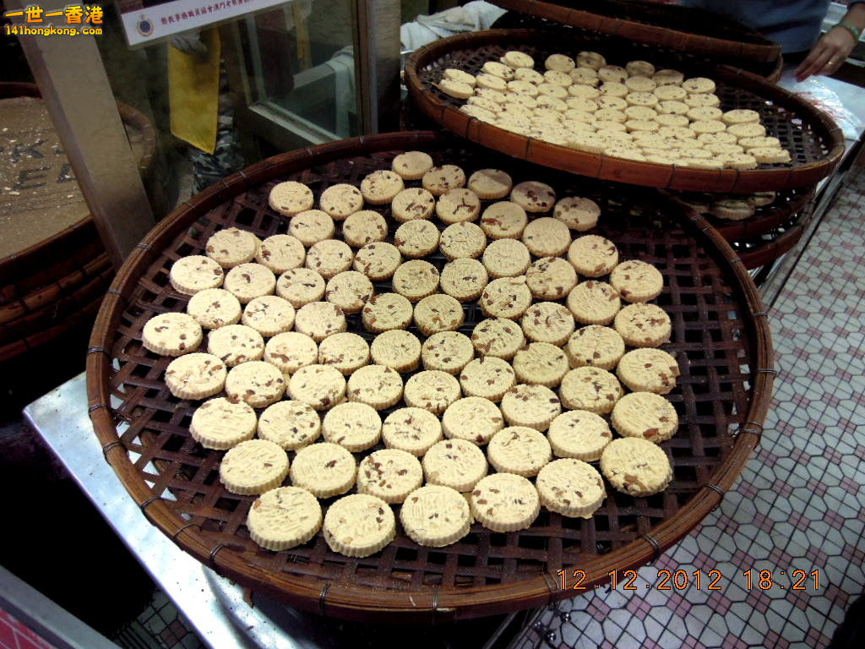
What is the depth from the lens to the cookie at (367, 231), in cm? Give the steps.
Edges: (341, 229), (387, 228)
Real span across the view ≈ 6.0 cm
Apparent span = sqrt((387 - 341)^2 + (229 - 228)^2) = 46 px
Focal length ≈ 600 px
Distance from the camera = focal length * real span / apparent span = 600 * 6.0 / 46 = 78.3 cm
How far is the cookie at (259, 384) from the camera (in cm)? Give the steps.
Edges: (224, 384), (286, 384)
Real span across the view ≈ 6.0 cm
Apparent span = 286 - 224 = 62 px
Distance from the camera = focal length * real span / apparent span = 600 * 6.0 / 62 = 58.1 cm
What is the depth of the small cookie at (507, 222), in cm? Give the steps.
Edges: (480, 220), (527, 220)
Real span across the view ≈ 5.9 cm
Apparent span = 527 - 480 = 47 px
Distance from the camera = focal length * real span / apparent span = 600 * 5.9 / 47 = 75.3 cm
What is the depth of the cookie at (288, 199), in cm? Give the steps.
Edges: (268, 199), (313, 199)
Real span across the view ≈ 5.5 cm
Apparent span = 313 - 268 = 45 px
Distance from the camera = focal length * real span / apparent span = 600 * 5.5 / 45 = 73.3 cm
